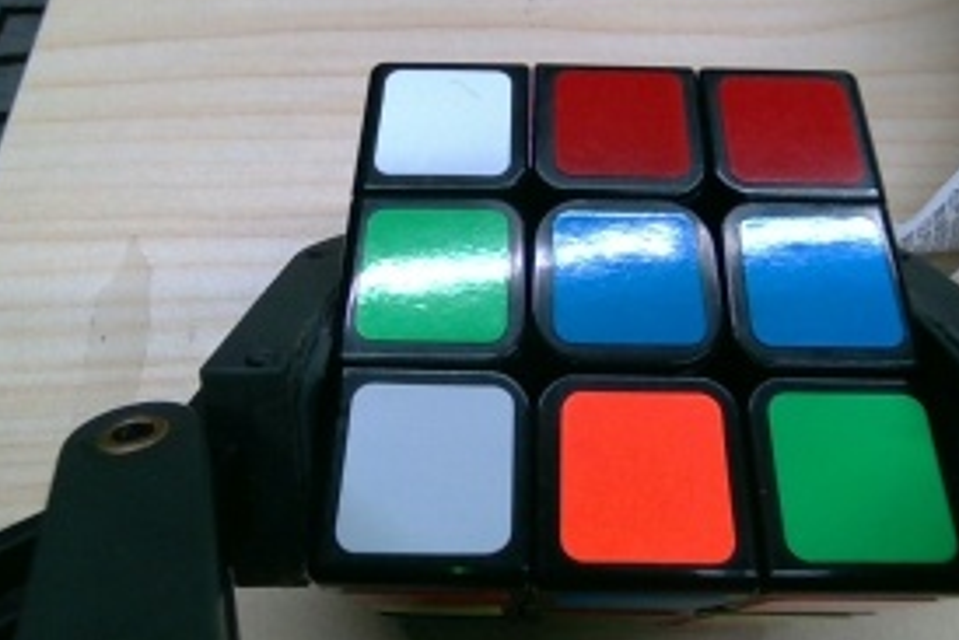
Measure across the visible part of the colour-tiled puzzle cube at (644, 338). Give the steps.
Actual span: about 5.2 cm
Opposite edges: (340, 334), (911, 342)
Apparent span = sqrt((911 - 340)^2 + (342 - 334)^2) = 571 px
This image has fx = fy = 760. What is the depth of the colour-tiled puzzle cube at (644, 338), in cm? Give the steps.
Distance = focal length * actual span / apparent span = 760 * 5.2 / 571 = 6.9 cm
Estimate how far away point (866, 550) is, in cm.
6.0
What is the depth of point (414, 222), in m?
0.072
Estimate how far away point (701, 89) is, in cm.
8.1
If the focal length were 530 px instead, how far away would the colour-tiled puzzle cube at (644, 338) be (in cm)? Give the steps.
Distance = focal length * actual span / apparent span = 530 * 5.2 / 571 = 4.8 cm
